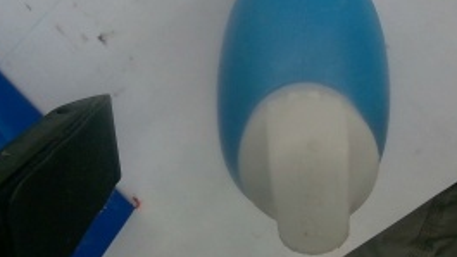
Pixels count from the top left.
### Which side edge of the frame is the white cap @ (307, 154) closest to: left or right?
right

### Does the bottle @ (302, 73) fall inside the left half of the frame?
no

### Say someone nudges the bottle @ (302, 73) straight away from the middle of the picture. Would it slide right or left?
right

### Which half of the picture (right or left) would you mask so that the white cap @ (307, 154) stays visible?
left

